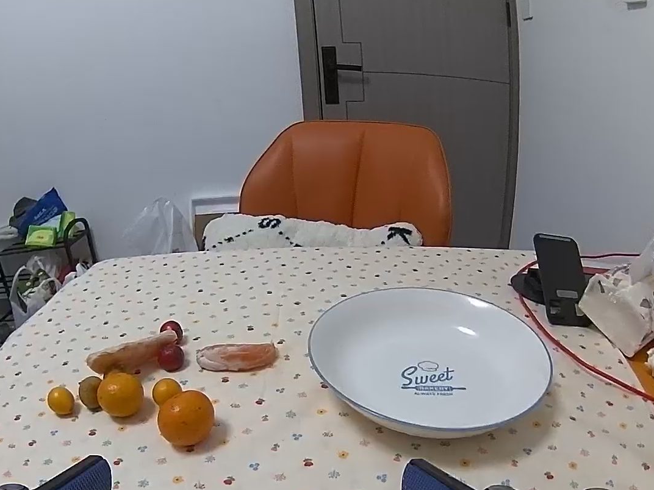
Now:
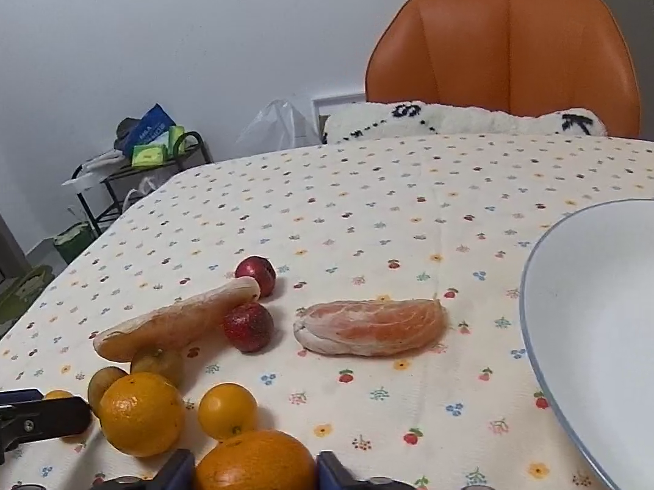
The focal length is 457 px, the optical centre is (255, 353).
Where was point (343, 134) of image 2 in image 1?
[218, 239]
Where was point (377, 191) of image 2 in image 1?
[242, 286]
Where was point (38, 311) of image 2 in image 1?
[11, 349]
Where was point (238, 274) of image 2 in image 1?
[163, 330]
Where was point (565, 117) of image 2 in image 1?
[390, 230]
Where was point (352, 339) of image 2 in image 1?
[228, 360]
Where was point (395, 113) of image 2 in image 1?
[261, 224]
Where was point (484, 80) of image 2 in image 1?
[334, 199]
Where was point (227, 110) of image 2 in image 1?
[115, 202]
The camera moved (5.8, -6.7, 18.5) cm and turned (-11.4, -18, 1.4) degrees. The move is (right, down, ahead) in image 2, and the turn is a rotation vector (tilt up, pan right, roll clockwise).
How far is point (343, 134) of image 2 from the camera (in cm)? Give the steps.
Same point in image 1: (218, 239)
Lens distortion: too large to triangulate
Estimated depth ≈ 67.9 cm
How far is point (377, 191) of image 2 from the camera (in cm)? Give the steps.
Same point in image 1: (242, 286)
Lens distortion: too large to triangulate
Estimated depth ≈ 32.9 cm
